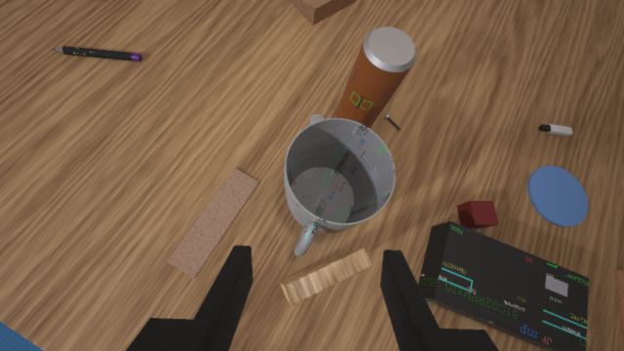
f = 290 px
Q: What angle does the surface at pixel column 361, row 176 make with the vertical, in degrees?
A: ~6 degrees.
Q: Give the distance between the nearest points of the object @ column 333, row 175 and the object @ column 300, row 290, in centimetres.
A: ~1.4 cm.
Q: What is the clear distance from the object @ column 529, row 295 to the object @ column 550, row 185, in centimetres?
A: ~6.9 cm.
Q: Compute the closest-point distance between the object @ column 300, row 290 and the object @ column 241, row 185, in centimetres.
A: ~8.0 cm.
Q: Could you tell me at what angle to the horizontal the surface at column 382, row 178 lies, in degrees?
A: ~87 degrees.
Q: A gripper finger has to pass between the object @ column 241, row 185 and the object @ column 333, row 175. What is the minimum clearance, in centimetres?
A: ~3.8 cm.
